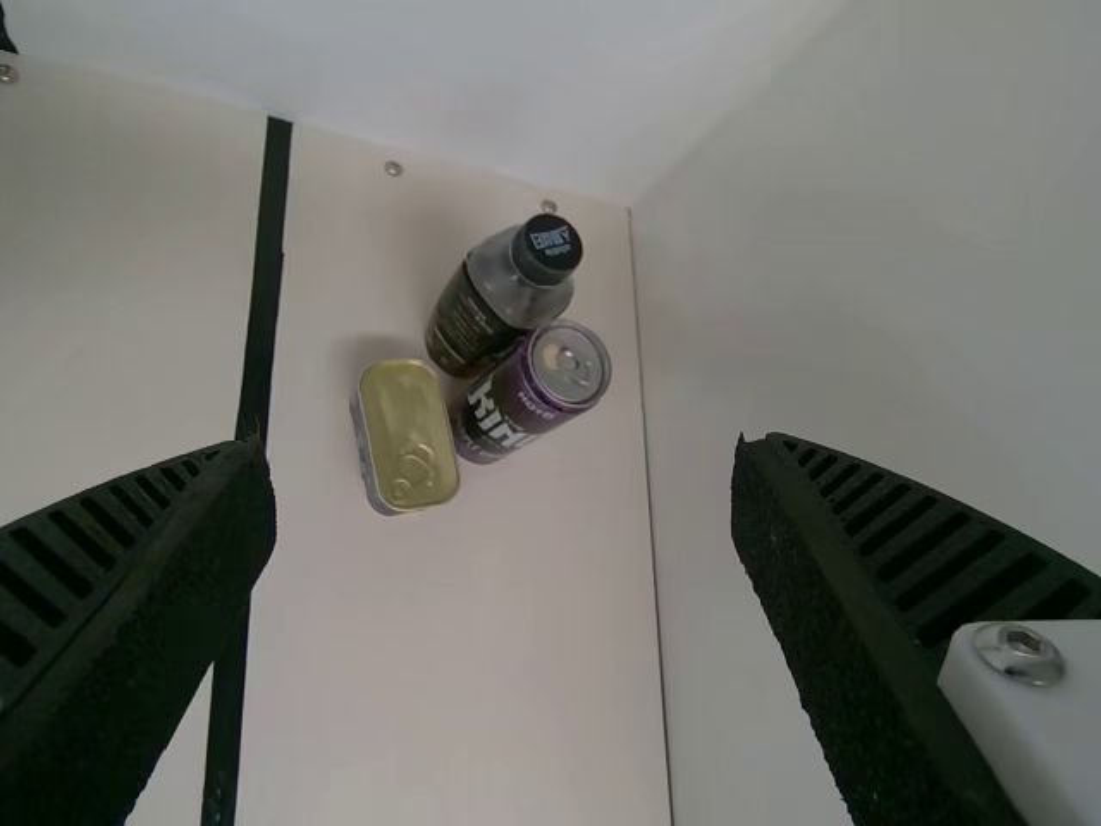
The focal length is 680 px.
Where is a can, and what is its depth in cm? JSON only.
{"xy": [553, 379], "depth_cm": 38.6}
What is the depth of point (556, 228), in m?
0.397
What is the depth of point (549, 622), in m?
0.501
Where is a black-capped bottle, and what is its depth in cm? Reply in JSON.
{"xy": [510, 288], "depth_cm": 41.1}
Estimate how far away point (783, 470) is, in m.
0.099
